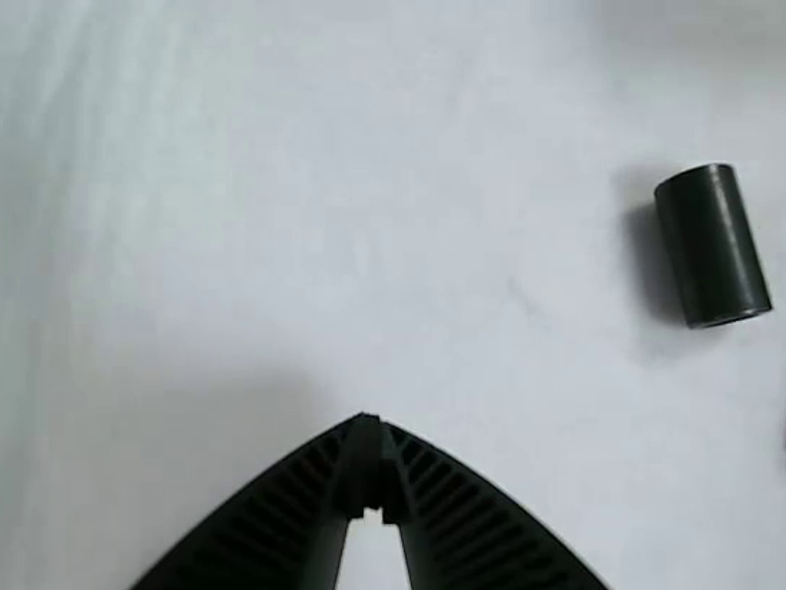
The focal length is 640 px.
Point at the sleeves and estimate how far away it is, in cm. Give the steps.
Location: (715, 247)
Edges: (688, 169), (731, 321)
Size in the image = √((731 - 688)² + (321 - 169)²) = 158 px
True size ≈ 3.5 cm
Depth = focal length · true size / size in the image = 640 · 3.5 / 158 = 14.2 cm
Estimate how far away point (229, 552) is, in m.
0.094
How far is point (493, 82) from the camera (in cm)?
16.6
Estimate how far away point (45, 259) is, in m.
0.162
